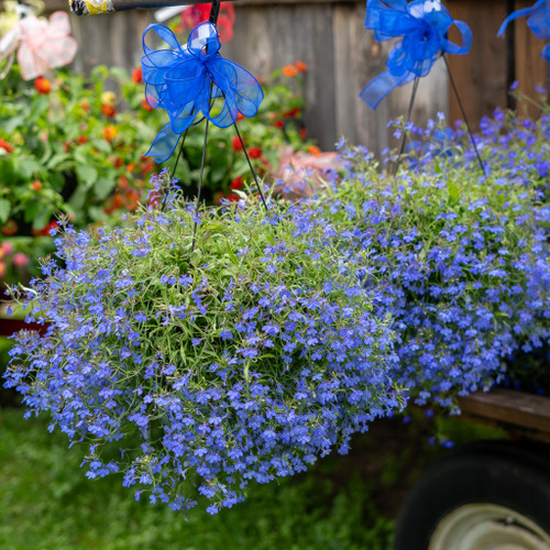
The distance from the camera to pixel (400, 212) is 1.49 metres.
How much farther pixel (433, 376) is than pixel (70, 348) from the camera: 0.23 metres.
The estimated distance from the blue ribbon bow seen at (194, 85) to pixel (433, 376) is 0.56 metres.
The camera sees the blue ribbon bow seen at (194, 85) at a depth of 1.32 metres.
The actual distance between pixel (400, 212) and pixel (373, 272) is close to 0.10 metres.
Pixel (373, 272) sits 1.47 metres from the camera.
